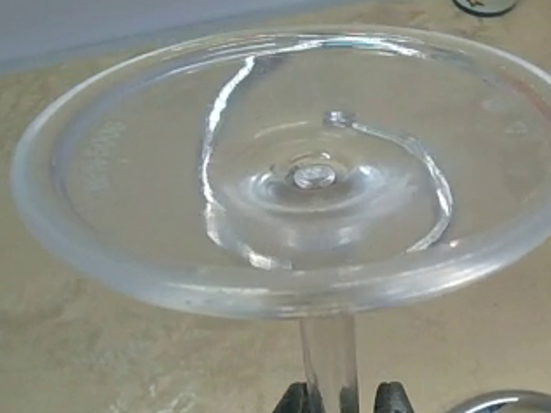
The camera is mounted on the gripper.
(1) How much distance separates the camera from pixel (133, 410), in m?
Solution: Roughly 0.436 m.
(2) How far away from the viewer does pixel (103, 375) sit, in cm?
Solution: It's about 45.3 cm away.
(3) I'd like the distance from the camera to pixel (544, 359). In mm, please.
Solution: Close to 424 mm.
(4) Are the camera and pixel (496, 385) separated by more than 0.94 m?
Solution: Nope.
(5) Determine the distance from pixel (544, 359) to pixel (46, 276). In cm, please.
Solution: The distance is about 34.9 cm.
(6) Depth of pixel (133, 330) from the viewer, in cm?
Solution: Depth: 47.0 cm.
